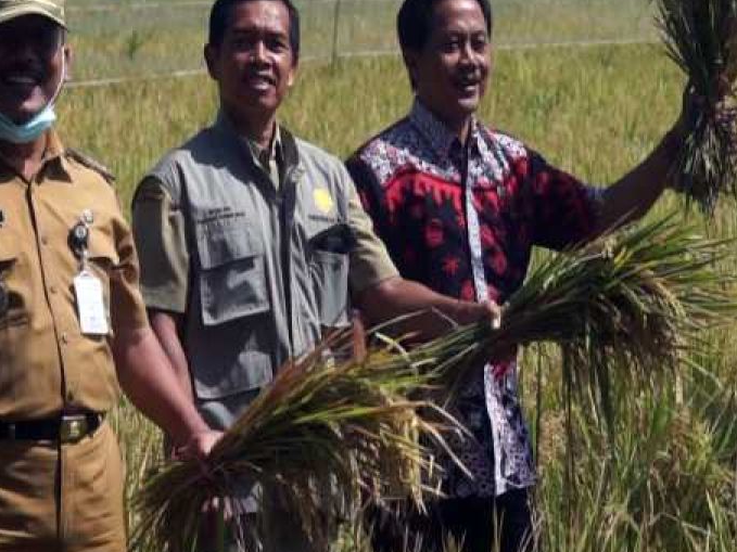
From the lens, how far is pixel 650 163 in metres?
5.04

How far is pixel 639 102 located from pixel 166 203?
12309mm

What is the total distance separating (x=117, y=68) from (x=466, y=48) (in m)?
15.4

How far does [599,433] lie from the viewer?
5.59 m

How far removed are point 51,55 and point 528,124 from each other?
11.2m

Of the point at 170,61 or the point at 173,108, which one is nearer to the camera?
the point at 173,108

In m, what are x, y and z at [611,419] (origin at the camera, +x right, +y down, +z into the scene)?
(0.49, 0.29, 4.72)

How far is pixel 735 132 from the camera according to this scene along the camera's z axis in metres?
4.97

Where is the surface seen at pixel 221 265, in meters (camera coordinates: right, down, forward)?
(-0.27, -0.02, 4.39)

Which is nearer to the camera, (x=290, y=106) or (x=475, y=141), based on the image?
(x=475, y=141)

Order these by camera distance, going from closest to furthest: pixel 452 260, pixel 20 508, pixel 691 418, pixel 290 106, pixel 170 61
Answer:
pixel 20 508
pixel 452 260
pixel 691 418
pixel 290 106
pixel 170 61

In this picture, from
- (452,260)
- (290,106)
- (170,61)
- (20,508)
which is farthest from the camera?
(170,61)

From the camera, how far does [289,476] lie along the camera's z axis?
4282 mm

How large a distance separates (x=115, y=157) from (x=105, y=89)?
16.3 feet

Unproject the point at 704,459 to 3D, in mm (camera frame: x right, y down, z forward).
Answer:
(812, 443, 5682)

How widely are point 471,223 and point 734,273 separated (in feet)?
1.85

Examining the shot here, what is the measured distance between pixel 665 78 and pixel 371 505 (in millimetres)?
14411

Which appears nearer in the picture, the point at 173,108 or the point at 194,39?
the point at 173,108

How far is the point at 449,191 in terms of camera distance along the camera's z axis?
4840 millimetres

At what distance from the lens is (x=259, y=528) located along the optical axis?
4379 mm

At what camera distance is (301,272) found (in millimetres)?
4491

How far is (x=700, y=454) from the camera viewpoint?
5.70 meters

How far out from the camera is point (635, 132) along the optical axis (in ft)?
47.4
